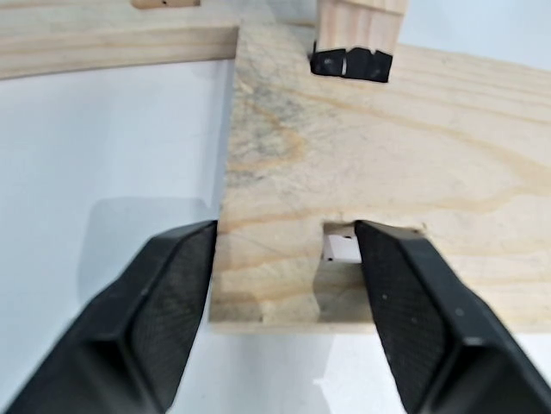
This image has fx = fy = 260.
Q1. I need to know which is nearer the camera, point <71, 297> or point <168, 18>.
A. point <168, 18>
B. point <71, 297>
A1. B

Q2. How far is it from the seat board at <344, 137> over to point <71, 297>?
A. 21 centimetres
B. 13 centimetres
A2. B

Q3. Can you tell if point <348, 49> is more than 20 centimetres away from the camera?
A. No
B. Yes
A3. A

